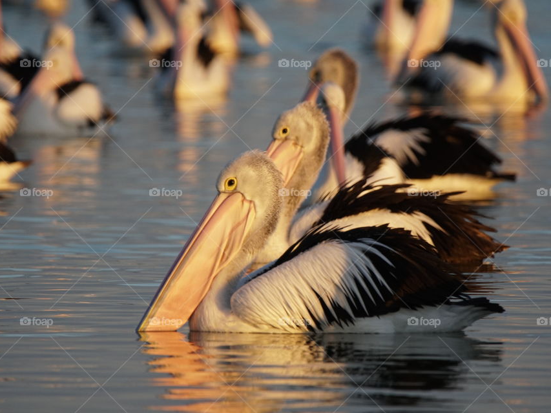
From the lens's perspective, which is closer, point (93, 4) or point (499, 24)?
point (499, 24)

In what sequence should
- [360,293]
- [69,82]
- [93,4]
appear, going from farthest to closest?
[93,4] > [69,82] > [360,293]

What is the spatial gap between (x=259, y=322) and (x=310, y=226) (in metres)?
1.69

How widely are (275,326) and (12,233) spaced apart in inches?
130

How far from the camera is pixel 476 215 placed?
8244 millimetres

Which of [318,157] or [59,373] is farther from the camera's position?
[318,157]

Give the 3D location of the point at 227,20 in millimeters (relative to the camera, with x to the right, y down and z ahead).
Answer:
(-862, -3305, 23239)

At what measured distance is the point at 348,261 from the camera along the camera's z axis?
6.33m

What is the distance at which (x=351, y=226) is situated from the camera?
7.31 metres

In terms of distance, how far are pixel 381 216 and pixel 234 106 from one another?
8.97 metres

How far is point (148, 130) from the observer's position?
1471 centimetres

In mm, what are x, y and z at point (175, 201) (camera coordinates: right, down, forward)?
(-797, -39, 10403)

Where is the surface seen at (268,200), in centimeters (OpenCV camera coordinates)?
(-4, -3, 666)

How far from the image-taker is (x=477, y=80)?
16955mm

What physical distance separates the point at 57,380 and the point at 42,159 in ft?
24.8

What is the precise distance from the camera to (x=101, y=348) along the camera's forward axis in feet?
19.9

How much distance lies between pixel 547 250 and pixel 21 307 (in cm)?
353

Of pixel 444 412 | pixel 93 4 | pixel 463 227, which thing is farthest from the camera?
pixel 93 4

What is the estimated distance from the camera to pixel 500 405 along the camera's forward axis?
512cm

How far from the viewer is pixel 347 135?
13.1 metres

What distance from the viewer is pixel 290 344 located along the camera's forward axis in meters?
6.21

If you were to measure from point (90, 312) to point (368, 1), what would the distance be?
27.9 m

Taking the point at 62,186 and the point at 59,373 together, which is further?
the point at 62,186
